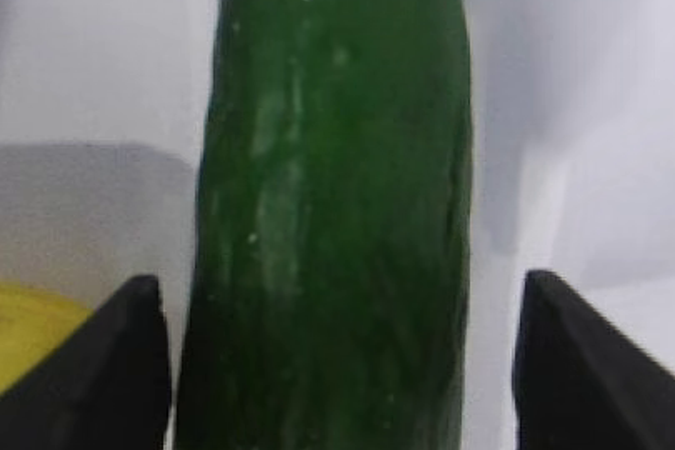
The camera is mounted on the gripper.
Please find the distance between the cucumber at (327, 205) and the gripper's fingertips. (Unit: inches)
Distance is 1.1 in.
